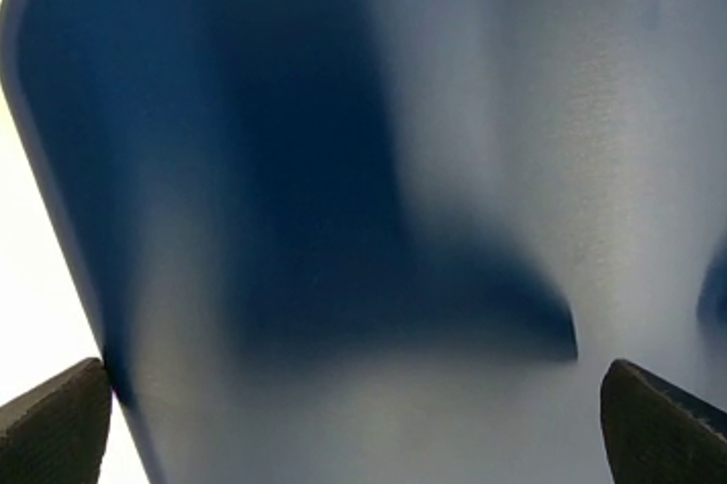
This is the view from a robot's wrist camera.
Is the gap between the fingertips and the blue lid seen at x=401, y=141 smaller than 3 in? yes
